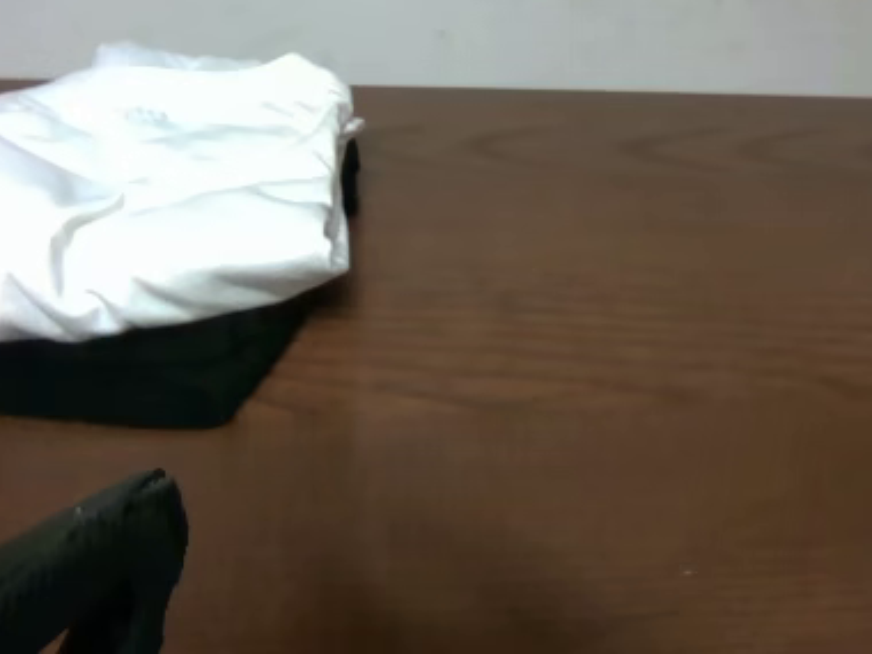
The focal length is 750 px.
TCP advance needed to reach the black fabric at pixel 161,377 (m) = 0.179
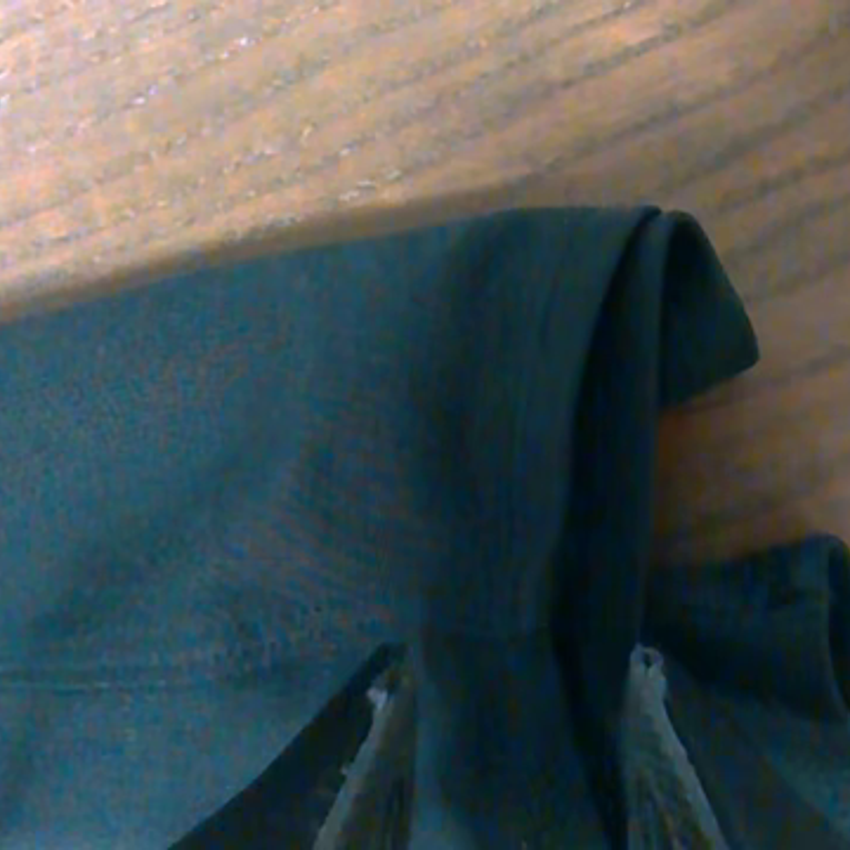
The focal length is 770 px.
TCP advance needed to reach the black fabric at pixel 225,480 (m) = 0.033
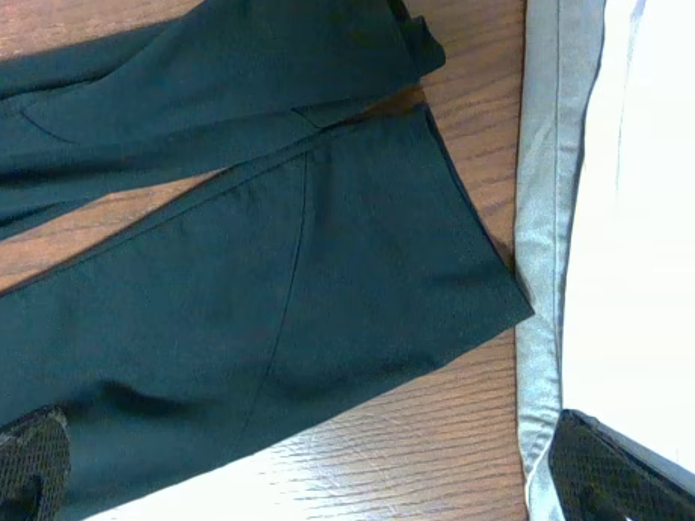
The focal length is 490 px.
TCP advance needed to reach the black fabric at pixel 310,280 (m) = 0.155
